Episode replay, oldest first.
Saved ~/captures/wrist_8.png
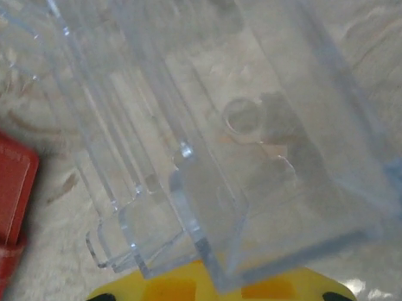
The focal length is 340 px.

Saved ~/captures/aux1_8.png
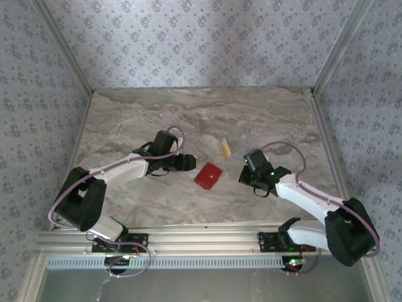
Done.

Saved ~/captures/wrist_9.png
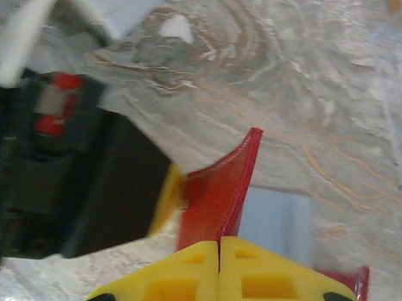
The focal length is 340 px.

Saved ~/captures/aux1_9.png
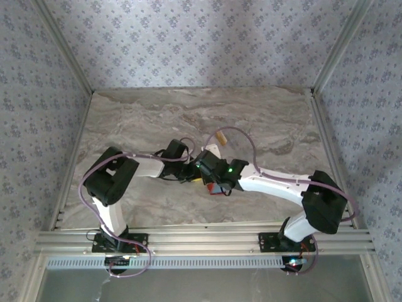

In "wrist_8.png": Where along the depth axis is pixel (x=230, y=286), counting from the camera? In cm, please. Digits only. 6.9
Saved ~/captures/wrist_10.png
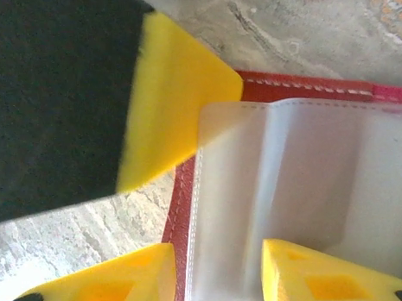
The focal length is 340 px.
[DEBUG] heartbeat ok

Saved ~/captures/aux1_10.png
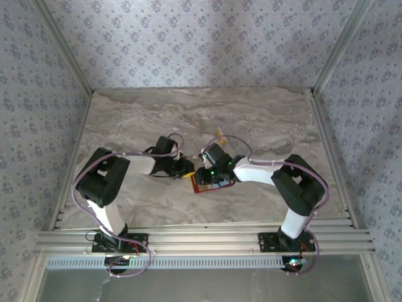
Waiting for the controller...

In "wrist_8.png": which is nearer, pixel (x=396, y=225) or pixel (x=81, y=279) pixel (x=396, y=225)
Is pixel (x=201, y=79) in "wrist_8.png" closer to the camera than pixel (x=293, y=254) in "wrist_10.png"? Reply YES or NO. NO
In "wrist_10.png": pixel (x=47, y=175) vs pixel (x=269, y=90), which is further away pixel (x=269, y=90)
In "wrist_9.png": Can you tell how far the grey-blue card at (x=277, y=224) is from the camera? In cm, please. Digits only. 18.8
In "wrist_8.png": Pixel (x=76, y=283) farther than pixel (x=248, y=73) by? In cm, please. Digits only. 3.8
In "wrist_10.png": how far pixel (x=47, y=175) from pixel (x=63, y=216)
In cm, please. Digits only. 11.0
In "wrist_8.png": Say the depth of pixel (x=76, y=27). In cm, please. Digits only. 15.5
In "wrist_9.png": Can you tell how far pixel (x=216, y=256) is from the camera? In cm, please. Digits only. 8.2
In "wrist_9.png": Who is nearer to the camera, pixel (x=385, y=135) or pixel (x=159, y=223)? pixel (x=159, y=223)
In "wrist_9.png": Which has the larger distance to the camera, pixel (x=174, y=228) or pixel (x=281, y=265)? pixel (x=174, y=228)
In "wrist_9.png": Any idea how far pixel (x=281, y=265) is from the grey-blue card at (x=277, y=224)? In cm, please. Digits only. 11.7
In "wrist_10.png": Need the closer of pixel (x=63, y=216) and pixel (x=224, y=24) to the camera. pixel (x=224, y=24)
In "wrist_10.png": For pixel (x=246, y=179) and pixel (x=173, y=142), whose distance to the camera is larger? pixel (x=246, y=179)
